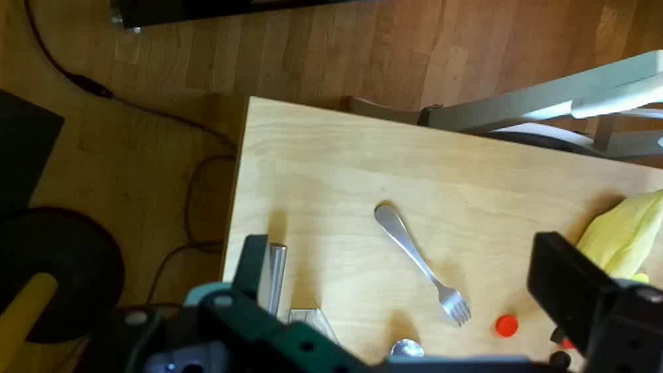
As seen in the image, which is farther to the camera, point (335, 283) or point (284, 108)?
point (335, 283)

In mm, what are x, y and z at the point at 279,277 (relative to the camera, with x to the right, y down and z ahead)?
(-61, 107, 569)

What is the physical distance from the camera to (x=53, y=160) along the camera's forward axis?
1.207 metres

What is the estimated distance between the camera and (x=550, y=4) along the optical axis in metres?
1.488

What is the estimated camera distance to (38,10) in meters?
1.122

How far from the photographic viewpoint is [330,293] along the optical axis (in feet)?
2.032

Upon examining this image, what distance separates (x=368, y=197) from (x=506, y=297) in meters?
0.259

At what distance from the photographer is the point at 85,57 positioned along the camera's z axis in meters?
1.170

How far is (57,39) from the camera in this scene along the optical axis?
114.6 cm

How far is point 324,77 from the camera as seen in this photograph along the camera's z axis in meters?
1.342

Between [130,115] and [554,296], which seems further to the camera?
[130,115]

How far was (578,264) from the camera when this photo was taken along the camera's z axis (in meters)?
0.136

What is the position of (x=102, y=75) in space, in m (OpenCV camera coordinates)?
(-0.567, -0.275, 1.189)

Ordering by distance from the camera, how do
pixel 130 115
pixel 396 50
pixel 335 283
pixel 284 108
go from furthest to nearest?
pixel 396 50 > pixel 130 115 > pixel 335 283 > pixel 284 108

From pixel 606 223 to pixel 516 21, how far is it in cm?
97.3

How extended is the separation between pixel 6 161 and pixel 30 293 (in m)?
0.333

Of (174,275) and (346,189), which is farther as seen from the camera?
(174,275)

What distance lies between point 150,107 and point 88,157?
20.4 cm

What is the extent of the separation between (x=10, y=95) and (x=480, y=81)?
126.4cm

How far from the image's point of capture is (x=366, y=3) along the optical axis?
133.1 cm

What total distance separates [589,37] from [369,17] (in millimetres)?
722

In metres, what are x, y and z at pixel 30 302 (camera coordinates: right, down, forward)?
(-0.695, 0.268, 1.099)

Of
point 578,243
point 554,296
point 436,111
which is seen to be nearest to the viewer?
point 554,296
